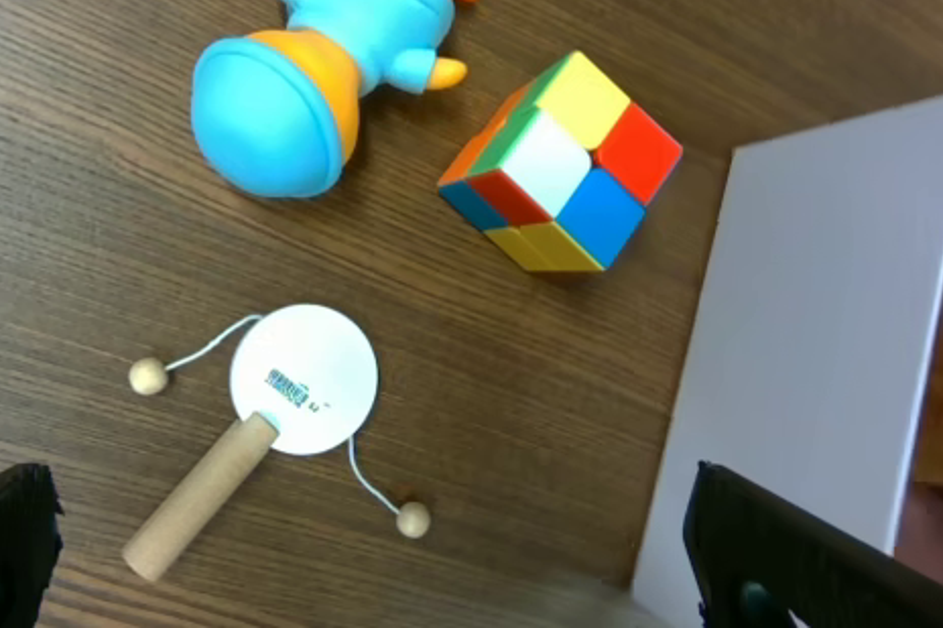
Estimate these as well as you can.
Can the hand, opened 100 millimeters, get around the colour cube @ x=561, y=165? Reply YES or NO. YES
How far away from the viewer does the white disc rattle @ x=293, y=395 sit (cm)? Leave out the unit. 21.9
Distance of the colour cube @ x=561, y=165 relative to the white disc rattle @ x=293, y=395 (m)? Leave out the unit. 0.113
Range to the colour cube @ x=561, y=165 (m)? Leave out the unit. 0.202
